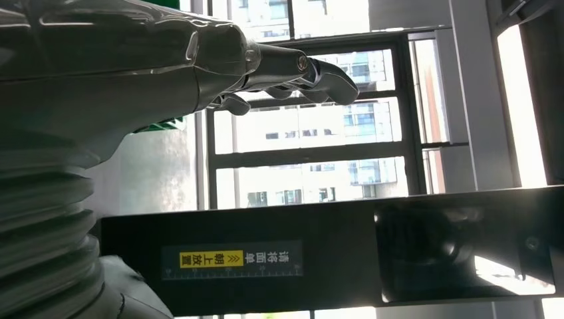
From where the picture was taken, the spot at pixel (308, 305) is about 0.439 metres away.
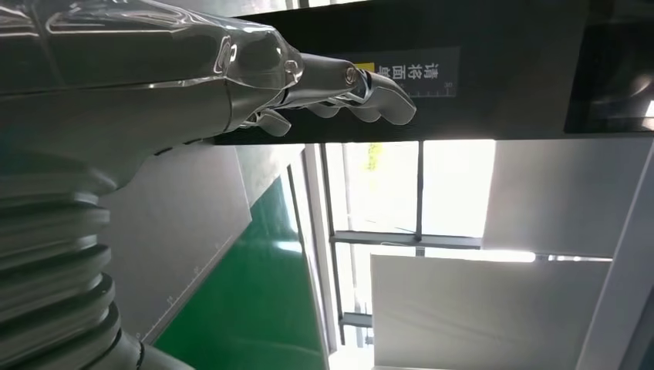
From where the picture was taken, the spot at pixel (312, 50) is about 0.402 metres away.
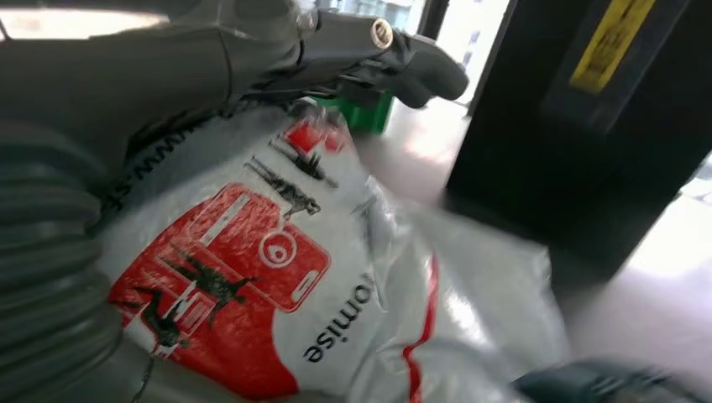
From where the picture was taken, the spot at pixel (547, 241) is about 0.321 metres away.
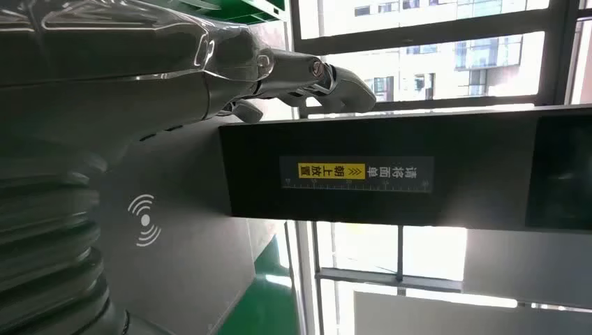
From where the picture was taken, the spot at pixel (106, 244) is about 0.299 metres away.
